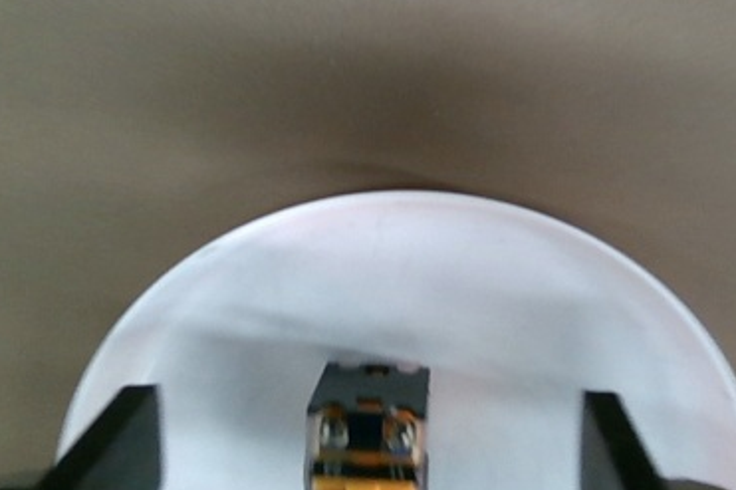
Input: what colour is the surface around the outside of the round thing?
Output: it's a brownish colour.
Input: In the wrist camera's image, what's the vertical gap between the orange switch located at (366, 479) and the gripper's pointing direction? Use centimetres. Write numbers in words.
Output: Two centimetres down.
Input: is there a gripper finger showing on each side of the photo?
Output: yes, one on each side
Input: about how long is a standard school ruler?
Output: about 30 centimetres
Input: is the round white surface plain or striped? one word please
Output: plain
